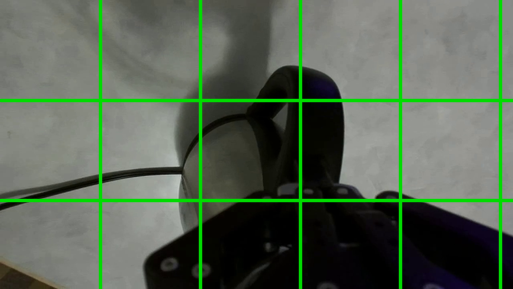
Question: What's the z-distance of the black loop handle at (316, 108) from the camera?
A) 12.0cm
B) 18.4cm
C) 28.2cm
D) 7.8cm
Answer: B

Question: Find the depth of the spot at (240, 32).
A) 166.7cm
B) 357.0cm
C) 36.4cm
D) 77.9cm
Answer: C

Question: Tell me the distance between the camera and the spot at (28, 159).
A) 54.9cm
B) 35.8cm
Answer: B

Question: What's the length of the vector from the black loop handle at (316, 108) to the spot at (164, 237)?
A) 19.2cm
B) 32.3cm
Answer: B

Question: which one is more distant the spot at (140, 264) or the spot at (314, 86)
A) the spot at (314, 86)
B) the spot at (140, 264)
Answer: B

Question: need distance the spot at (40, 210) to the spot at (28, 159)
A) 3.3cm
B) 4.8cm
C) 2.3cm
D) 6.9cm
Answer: D

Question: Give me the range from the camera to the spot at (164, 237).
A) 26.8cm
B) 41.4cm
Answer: B

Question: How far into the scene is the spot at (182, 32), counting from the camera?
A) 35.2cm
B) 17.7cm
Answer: A

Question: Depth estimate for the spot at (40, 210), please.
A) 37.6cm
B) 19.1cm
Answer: A

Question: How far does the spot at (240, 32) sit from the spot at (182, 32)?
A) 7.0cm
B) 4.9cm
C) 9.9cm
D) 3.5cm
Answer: A

